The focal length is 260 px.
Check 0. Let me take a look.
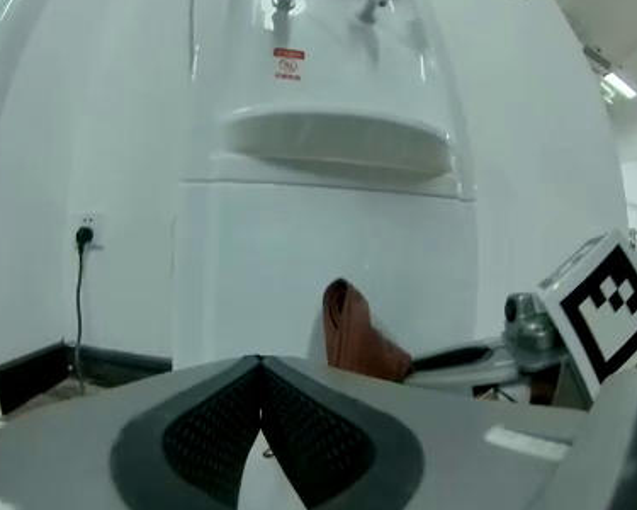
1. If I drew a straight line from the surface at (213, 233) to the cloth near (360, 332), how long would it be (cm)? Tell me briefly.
Around 13.3 centimeters, point to point.
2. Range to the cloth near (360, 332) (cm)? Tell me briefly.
Maybe 17.8 centimeters.
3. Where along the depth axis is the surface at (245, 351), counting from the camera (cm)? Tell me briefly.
Depth: 19.8 centimeters.
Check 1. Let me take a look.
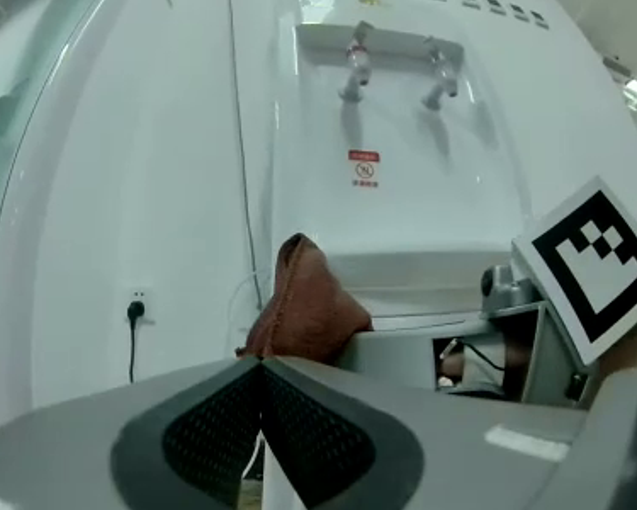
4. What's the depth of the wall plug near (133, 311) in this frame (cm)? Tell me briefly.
47.0 centimeters from the camera.
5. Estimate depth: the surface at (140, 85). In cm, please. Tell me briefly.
50.4 centimeters.
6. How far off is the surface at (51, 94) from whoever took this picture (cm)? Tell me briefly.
Roughly 26.0 centimeters from the viewpoint.
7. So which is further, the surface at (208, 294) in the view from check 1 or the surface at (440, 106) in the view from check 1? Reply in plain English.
Looks like the surface at (208, 294) in the view from check 1.
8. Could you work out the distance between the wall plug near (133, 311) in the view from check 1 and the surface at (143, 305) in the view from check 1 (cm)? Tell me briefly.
Around 3.2 centimeters, point to point.
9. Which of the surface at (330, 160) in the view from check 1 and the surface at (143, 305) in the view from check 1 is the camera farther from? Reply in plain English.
The surface at (143, 305) in the view from check 1, I'd say.
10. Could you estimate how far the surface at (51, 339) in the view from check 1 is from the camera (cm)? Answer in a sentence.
It's roughly 30.6 centimeters from the lens.
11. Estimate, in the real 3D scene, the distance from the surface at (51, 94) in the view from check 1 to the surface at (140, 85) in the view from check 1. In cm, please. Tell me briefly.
Around 29.7 centimeters, point to point.
